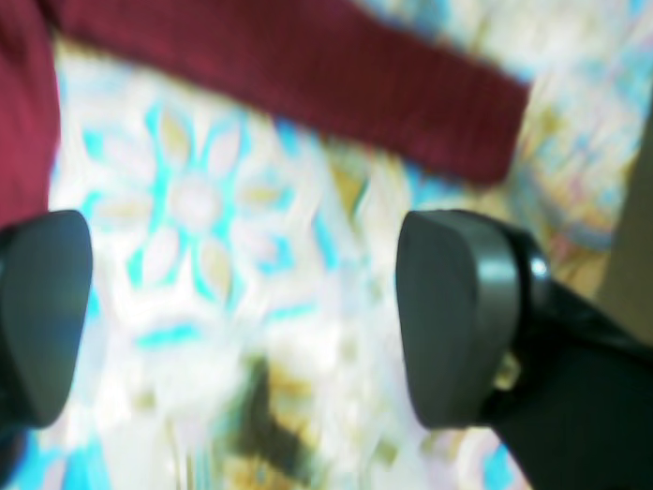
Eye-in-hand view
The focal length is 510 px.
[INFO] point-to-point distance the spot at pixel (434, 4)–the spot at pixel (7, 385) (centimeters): 21.5
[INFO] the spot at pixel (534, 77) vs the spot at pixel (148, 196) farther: spot at pixel (534, 77)
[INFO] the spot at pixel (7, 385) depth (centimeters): 7.3
